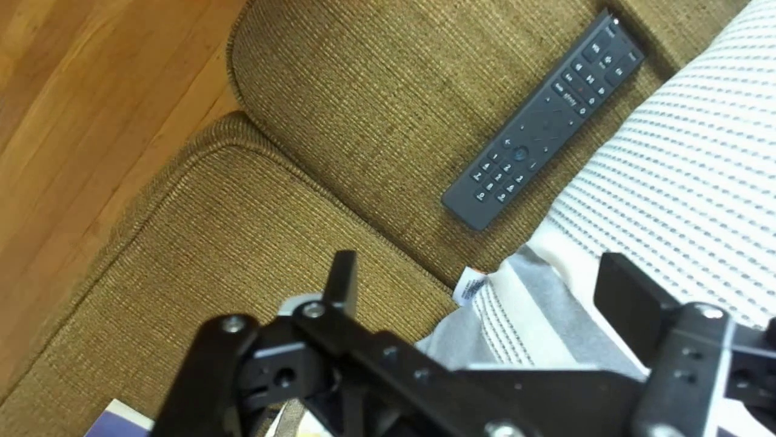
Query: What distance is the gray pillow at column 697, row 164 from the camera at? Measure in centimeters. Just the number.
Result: 25.1
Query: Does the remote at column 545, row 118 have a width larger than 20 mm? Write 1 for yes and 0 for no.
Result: 1
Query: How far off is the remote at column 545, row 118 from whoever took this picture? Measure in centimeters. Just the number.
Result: 32.4
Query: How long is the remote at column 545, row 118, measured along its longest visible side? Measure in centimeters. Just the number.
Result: 17.6
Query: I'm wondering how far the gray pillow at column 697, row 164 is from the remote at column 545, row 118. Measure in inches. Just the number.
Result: 4.1
